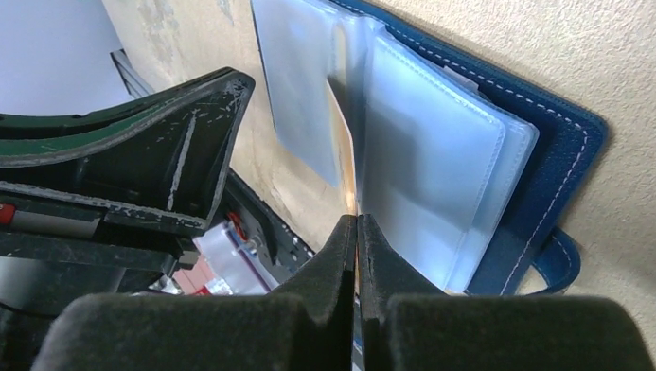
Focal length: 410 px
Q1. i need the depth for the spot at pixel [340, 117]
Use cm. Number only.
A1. 16.4

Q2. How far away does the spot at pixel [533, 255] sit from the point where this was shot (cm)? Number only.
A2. 13.0

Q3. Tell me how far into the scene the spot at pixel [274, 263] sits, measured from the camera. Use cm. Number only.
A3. 41.8

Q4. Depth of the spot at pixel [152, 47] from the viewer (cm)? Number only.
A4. 41.2

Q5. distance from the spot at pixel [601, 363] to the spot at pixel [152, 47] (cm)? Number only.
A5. 45.2

